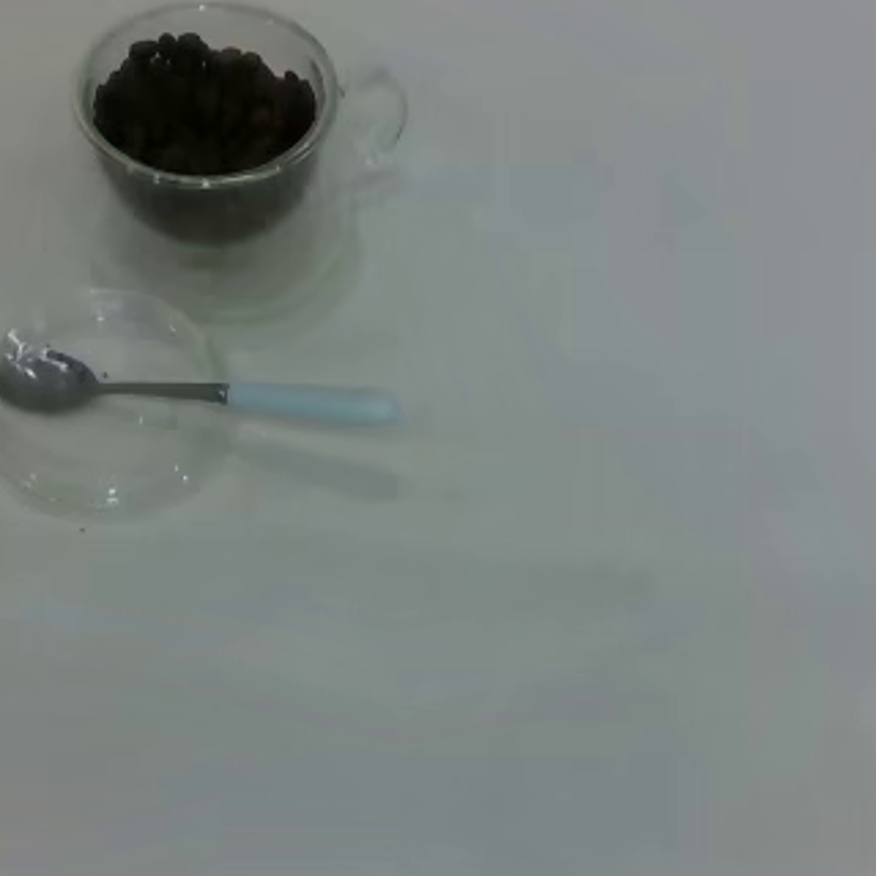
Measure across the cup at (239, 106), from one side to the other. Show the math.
Real size ≈ 8.1 cm
Edge pixels: (183, 4), (294, 205)
Apparent size = √((294 − 183)² + (205 − 4)²) = 230 px
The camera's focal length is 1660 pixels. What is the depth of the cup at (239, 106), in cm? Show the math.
Distance = focal length × real size ÷ apparent size = 1660 × 8.1 ÷ 230 = 58.5 cm
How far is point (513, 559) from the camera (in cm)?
54.4
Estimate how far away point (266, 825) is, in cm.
49.0
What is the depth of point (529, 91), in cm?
65.9
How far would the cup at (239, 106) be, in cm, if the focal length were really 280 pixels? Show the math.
Distance = focal length × real size ÷ apparent size = 280 × 8.1 ÷ 230 = 9.9 cm
